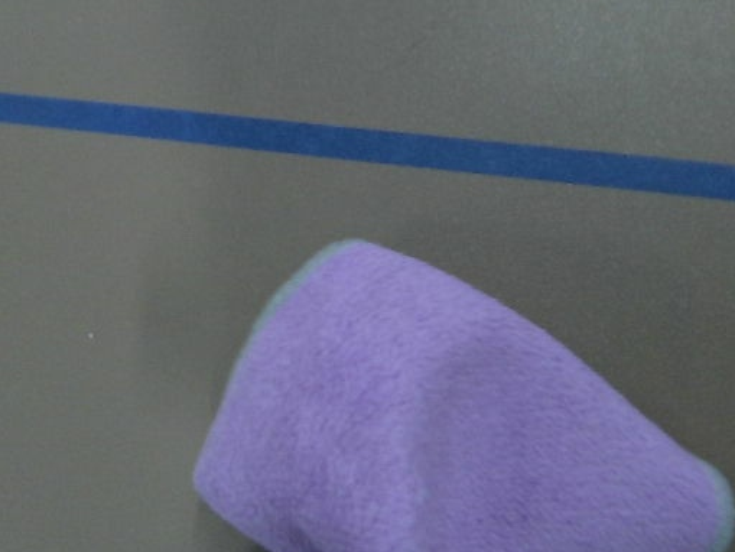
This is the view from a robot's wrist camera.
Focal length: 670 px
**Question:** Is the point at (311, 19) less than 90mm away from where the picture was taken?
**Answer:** no

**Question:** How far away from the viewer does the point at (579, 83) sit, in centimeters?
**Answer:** 19.7cm from the camera.

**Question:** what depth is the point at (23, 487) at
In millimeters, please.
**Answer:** It's about 218mm away.

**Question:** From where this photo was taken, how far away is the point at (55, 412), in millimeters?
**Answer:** It's roughly 217mm from the lens.

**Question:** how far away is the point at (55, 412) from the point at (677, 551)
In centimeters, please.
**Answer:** 18.7cm or so.

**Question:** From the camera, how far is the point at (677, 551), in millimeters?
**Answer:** About 167mm from the camera.

